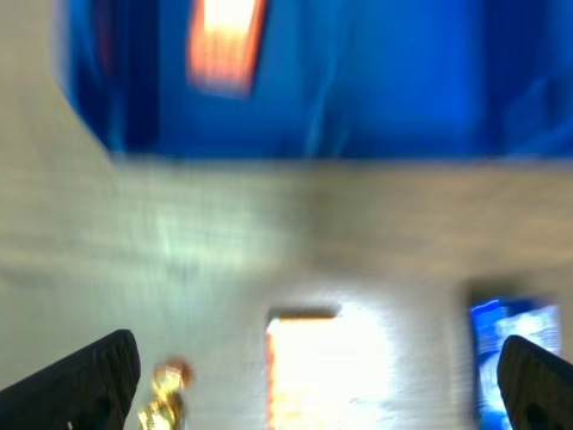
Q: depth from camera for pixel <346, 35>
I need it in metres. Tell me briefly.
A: 0.216 m from the camera.
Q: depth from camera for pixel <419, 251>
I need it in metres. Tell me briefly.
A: 0.214 m from the camera.
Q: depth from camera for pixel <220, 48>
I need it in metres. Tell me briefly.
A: 0.214 m from the camera.
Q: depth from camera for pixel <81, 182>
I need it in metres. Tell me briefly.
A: 0.220 m from the camera.
